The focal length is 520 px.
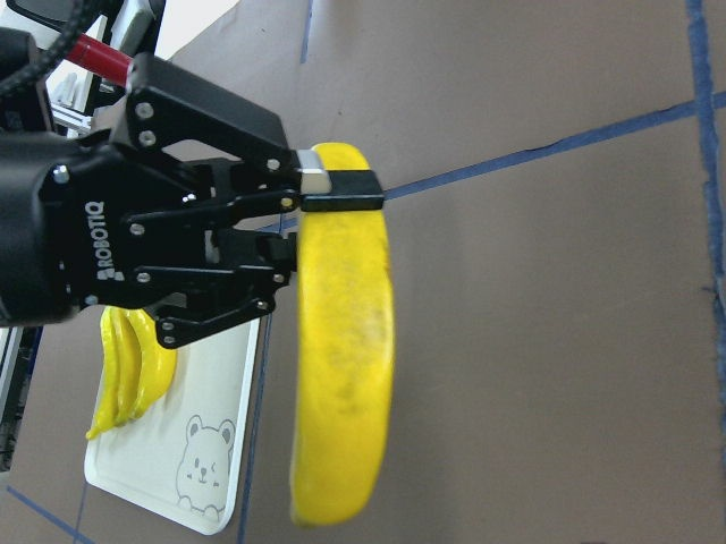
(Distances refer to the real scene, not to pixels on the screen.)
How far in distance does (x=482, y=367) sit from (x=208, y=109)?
0.251m

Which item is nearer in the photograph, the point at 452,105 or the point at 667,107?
the point at 667,107

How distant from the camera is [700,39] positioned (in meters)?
0.313

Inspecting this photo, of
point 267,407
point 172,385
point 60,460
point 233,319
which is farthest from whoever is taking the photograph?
point 60,460

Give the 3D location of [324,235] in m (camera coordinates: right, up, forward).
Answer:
(-0.017, 0.015, 0.225)

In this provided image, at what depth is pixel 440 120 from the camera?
1.463ft

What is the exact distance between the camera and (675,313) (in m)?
0.288

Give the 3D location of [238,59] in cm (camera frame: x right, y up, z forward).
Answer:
(-18.0, 30.2, 75.1)

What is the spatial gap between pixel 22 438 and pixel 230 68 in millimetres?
820

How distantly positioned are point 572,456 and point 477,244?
158mm

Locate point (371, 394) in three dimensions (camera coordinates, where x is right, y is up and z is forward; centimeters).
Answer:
(0.3, -4.6, 19.1)

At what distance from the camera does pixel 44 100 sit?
0.223m

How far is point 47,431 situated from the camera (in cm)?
93.1

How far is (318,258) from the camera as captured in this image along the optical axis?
217mm

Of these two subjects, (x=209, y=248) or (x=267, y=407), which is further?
(x=267, y=407)

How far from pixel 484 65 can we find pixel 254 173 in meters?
0.278

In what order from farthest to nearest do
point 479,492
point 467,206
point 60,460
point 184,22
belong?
1. point 184,22
2. point 60,460
3. point 467,206
4. point 479,492

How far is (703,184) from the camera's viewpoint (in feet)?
0.963

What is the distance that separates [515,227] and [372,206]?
6.83 inches

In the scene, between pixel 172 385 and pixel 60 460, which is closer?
pixel 172 385

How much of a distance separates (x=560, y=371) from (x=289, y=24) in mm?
557

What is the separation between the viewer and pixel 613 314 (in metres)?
0.311

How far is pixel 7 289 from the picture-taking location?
20.2cm
